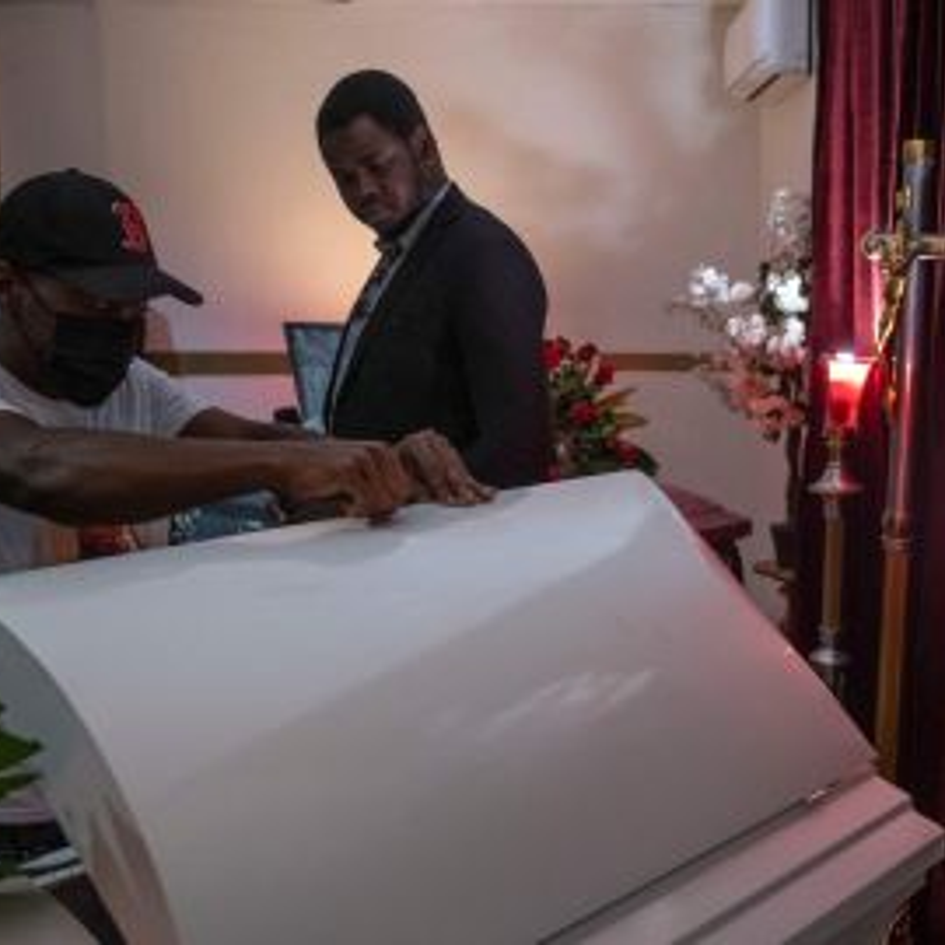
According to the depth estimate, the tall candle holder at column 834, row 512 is eleven feet from the camera.
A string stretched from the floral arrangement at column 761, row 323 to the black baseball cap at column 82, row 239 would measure seven feet.
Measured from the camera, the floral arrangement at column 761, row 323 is thirteen feet away.
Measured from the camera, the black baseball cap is six feet away.
